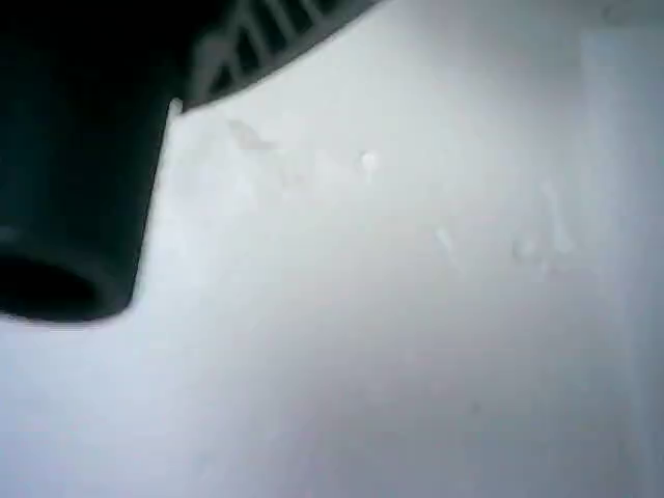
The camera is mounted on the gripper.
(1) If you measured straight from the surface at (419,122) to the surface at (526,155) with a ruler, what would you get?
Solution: I get 2.5 centimeters.
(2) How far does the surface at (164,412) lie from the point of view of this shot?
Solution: It's roughly 10.6 centimeters from the lens.
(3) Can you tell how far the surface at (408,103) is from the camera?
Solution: Estimated at 10.4 centimeters.
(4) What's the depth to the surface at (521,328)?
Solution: 10.7 centimeters.
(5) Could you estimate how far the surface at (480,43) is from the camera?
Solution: 10.4 centimeters or so.
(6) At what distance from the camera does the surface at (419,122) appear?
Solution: Approximately 10.5 centimeters.
